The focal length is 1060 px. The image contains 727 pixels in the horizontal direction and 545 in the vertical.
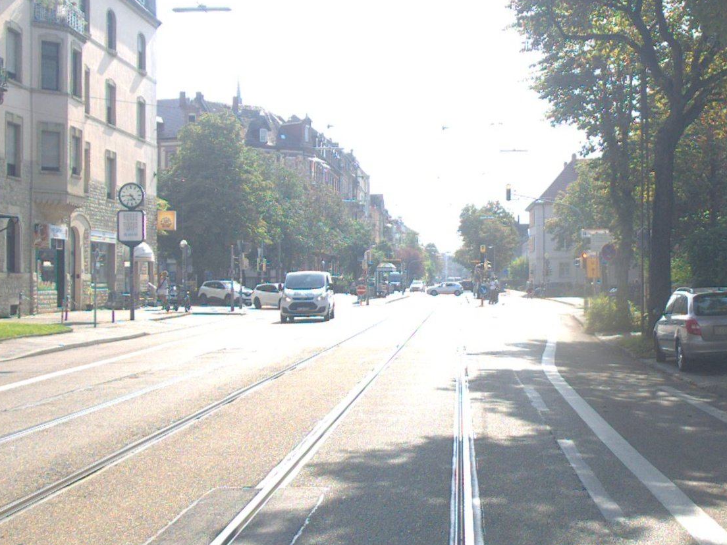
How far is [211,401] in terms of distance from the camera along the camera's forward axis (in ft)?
45.9

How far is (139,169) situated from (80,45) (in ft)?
41.5

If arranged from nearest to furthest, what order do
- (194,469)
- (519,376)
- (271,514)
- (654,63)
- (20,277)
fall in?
(271,514)
(194,469)
(519,376)
(654,63)
(20,277)

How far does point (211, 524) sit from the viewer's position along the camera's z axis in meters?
6.78

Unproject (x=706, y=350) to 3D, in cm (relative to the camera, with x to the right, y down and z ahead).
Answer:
(624, 135, 1886)

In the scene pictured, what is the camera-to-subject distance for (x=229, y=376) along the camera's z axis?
17.9 metres

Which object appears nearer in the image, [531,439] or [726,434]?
[531,439]

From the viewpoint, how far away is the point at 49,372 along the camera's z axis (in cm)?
1945

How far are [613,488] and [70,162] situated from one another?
131 ft

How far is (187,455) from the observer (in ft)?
31.3

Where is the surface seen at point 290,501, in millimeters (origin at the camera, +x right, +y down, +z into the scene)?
(-503, 1517, 7459)

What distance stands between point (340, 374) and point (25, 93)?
29.4 metres

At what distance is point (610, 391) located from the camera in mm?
15198

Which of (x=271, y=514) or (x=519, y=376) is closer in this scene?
(x=271, y=514)

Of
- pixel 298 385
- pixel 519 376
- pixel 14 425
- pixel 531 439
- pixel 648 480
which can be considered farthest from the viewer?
pixel 519 376

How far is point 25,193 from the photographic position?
43.1 meters

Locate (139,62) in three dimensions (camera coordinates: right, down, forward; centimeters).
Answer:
(-1182, -1062, 5801)

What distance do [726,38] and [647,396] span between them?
839 cm

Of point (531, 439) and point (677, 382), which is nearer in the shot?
point (531, 439)

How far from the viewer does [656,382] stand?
17229 millimetres

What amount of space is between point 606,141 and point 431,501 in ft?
91.6

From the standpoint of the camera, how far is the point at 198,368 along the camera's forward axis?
19376 millimetres

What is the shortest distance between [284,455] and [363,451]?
712 mm
